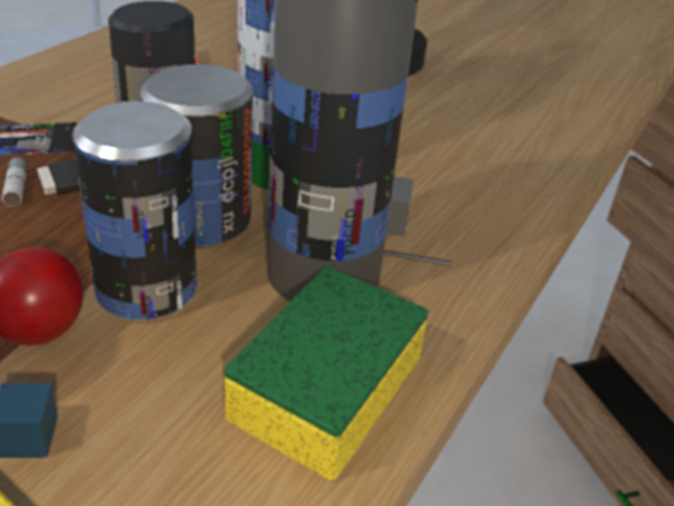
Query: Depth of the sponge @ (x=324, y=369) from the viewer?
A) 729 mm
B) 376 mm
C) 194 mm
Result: B
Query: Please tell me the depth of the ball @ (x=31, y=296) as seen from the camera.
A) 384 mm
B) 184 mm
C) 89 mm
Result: A
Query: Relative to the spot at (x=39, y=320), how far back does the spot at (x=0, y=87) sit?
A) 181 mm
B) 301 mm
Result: B
